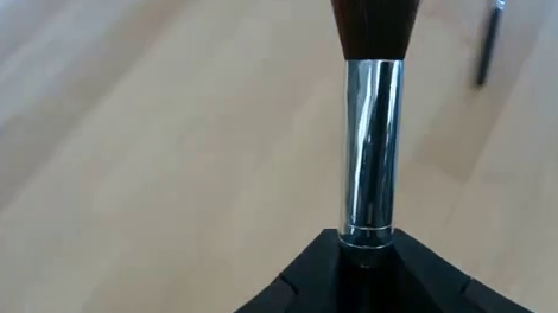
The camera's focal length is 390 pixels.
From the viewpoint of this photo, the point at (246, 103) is 31.6 cm away.
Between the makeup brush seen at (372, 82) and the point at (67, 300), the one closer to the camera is the makeup brush seen at (372, 82).
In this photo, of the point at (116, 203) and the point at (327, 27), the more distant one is the point at (327, 27).
